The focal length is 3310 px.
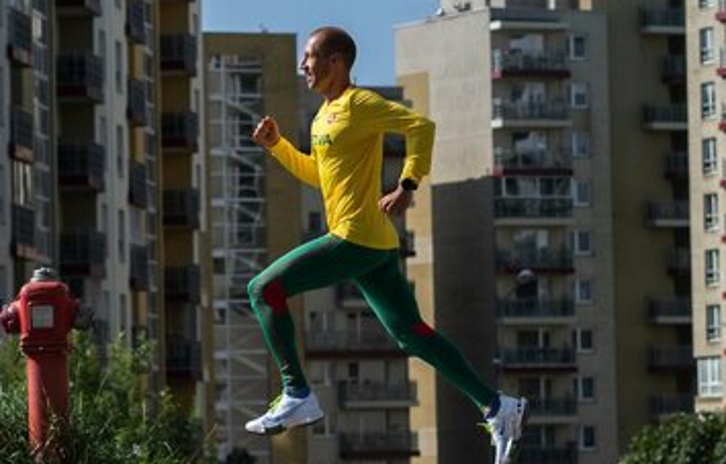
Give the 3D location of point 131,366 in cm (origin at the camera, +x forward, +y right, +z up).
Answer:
(7335, -511, -298)

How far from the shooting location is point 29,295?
20.8m

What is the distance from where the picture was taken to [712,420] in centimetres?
4288

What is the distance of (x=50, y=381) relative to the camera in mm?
20749

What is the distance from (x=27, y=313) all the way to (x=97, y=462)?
3.61 feet

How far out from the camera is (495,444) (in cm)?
1825

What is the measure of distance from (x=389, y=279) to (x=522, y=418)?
1155 millimetres

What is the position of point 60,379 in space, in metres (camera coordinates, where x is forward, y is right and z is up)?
(20.75, -1.89, -0.92)

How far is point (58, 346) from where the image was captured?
20.8 meters

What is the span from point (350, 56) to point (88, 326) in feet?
16.5

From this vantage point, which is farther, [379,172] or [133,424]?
[133,424]

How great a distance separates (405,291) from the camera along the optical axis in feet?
59.0

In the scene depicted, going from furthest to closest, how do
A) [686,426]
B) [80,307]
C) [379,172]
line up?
[686,426] > [80,307] > [379,172]

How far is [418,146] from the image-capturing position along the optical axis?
57.1 ft

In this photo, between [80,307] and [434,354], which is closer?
[434,354]

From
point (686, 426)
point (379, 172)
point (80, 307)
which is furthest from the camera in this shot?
point (686, 426)

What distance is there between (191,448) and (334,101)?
38.9m

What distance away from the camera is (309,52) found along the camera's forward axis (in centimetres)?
1794

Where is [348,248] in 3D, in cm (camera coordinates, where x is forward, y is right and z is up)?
(1776, -8, -9)

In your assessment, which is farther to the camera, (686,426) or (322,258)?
(686,426)

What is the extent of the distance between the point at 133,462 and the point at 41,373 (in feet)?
3.90

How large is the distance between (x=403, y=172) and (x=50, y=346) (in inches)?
158

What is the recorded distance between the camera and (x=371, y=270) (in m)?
17.9
